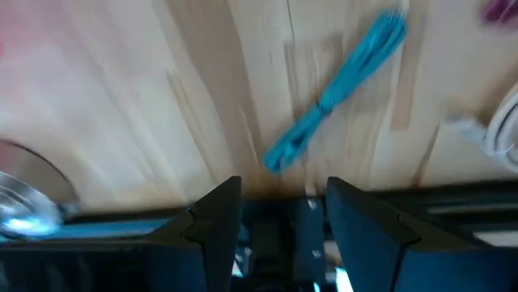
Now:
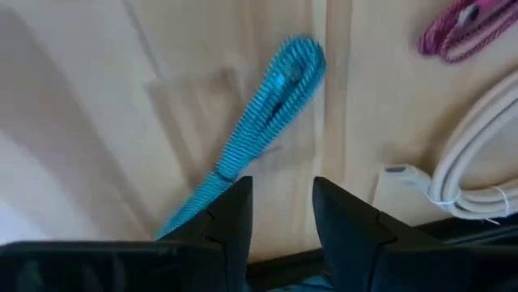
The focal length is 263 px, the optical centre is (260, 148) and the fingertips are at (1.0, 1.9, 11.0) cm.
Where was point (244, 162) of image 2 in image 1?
[338, 99]
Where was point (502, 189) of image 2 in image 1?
out of view
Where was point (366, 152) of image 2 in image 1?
[431, 104]
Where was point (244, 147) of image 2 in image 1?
[341, 88]
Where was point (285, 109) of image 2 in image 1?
[373, 60]
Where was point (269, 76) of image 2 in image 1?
[366, 38]
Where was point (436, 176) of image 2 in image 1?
[490, 130]
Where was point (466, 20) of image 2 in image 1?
out of view
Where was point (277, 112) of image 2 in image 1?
[368, 62]
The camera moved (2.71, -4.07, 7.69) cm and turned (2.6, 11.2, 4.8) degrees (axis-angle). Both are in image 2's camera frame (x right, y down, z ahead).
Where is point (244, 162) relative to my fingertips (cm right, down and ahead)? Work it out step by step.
Same point in image 1: (338, 99)
Lens distortion: small
With the camera's turn undone = (338, 99) rotated by (-2.6, -11.2, -4.8) degrees = (281, 109)
Parallax in y = 109 - 162 = -53 px
Pixels from centre = 109 - 148 = -39 px
Depth = (focal length · move down - pixels from centre · move ahead) / parallax = (263 · (-4.07) - (-39) · 7.69) / (-53) = (-1070.41 - (-299.91)) / (-53) = -770.5 / (-53) = 14.5 cm
Right of the camera = (x - centre x) · depth / focal length = (244 - 260) · 14.5 / 263 = -0.9 cm
Down from the camera = (y - centre y) · depth / focal length = (162 - 148) · 14.5 / 263 = 0.8 cm
From the fingertips = (right, down, depth) - fingertips = (-0.9, 0.8, 14.5) - (1.0, 1.9, 11.0) = (-1.9, -1.1, 3.5) cm
Would closing now pinch that exact spot? no
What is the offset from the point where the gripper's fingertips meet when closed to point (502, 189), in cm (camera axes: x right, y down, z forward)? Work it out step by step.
Same point in image 1: out of view, so can't triangulate
Depth by eye ≈ 22.3 cm
Right of the camera ≈ 20.8 cm
Down from the camera ≈ 3.5 cm
From the fingertips = (right, down, depth) - fingertips = (20.8, 3.5, 22.3) - (1.0, 1.9, 11.0) = (19.8, 1.6, 11.3) cm
Would closing now pinch that exact spot? no
